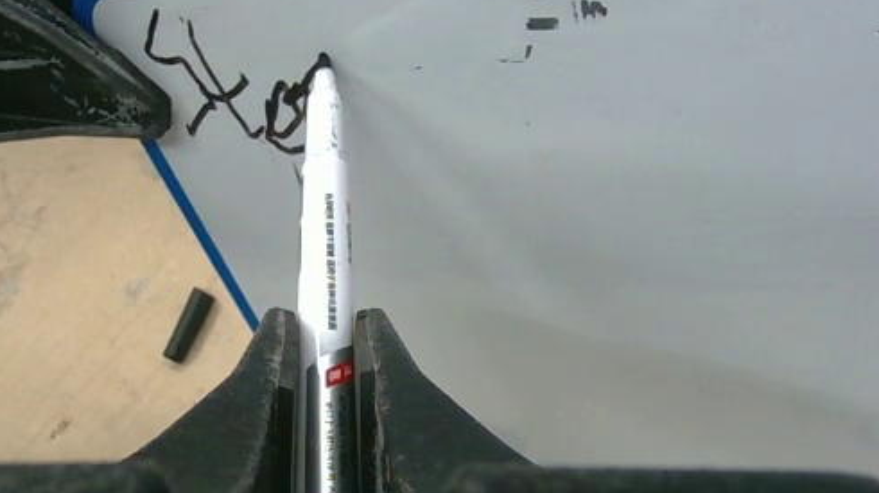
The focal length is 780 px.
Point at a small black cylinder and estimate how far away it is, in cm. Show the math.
Pixel: (198, 305)
Endpoints: (172, 358), (205, 293)
Span in pixels = √((205 - 172)² + (358 - 293)²) = 73 px
Physical span ≈ 3.9 cm
Depth = focal length · physical span / span in pixels = 780 · 3.9 / 73 = 41.7 cm
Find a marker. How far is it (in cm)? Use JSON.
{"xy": [325, 463], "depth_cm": 10.0}
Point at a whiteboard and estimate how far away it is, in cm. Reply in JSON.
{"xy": [716, 92], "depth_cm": 15.1}
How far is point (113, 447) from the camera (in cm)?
40.2
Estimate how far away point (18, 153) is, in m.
0.581
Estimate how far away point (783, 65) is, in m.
0.143
